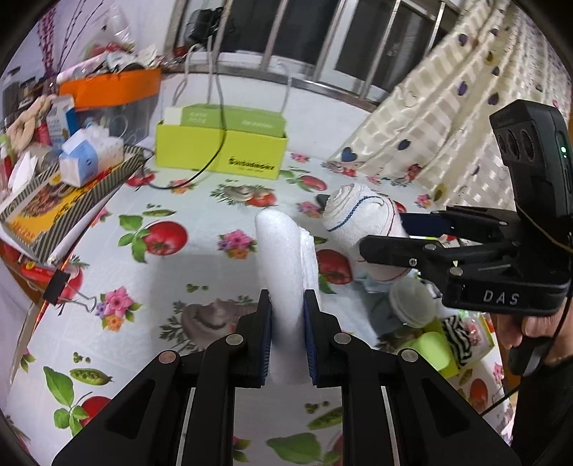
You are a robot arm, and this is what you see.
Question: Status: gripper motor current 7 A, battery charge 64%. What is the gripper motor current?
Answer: The gripper motor current is 7 A.

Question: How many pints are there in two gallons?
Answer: There are 16 pints in two gallons.

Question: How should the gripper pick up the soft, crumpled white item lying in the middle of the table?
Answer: Close the fingers gently around its middle and lift it slowly so that it doesn't slip or snag the cloth.

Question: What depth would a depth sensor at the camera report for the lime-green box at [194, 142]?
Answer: 38.0 cm

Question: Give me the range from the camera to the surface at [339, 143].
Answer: 58.9 cm

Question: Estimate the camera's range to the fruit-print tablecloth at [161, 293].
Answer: 21.9 cm

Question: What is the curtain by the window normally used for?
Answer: It is used to block light and give privacy at the window.

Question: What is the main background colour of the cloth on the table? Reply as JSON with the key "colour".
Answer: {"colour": "white"}

